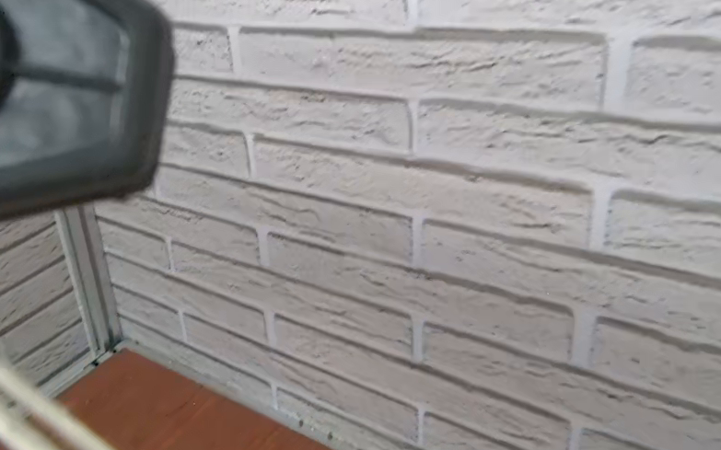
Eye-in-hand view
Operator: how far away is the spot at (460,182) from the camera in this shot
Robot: 0.497 m
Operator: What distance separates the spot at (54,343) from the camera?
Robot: 0.792 m
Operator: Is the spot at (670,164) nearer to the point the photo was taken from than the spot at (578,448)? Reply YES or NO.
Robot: YES
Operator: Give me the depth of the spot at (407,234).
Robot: 0.542 m
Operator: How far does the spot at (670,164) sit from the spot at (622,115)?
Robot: 0.041 m
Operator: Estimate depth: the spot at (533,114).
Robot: 0.445 m
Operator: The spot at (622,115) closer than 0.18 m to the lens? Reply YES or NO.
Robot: NO
